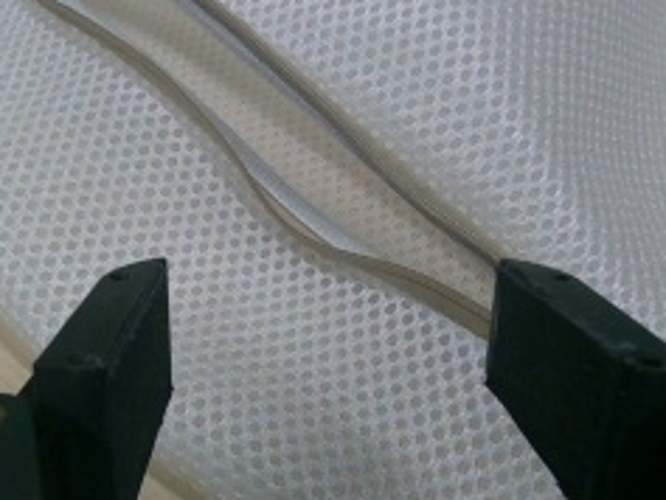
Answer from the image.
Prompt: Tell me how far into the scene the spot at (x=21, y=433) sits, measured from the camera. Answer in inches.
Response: 2.3

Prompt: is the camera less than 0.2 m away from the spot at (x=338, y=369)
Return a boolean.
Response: true

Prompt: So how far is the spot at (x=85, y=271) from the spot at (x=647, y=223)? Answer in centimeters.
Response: 14.4

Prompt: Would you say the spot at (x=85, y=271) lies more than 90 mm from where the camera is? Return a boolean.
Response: true

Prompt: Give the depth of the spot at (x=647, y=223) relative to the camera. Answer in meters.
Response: 0.166

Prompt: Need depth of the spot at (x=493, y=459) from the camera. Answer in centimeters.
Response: 13.7

